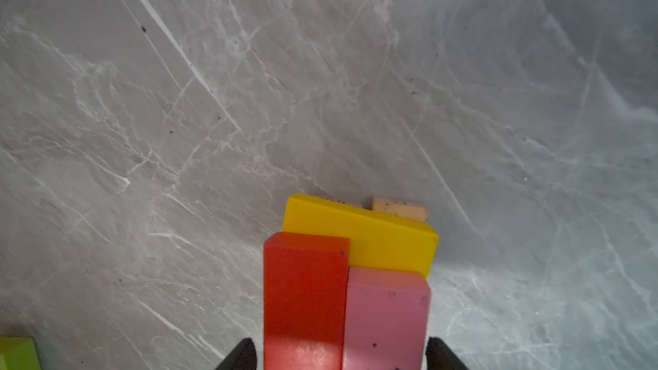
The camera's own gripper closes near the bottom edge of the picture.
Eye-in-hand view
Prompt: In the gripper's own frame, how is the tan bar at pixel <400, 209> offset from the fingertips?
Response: 2.8 cm right, 4.0 cm up, 3.5 cm forward

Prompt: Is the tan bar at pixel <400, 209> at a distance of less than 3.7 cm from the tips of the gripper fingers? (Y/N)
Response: N

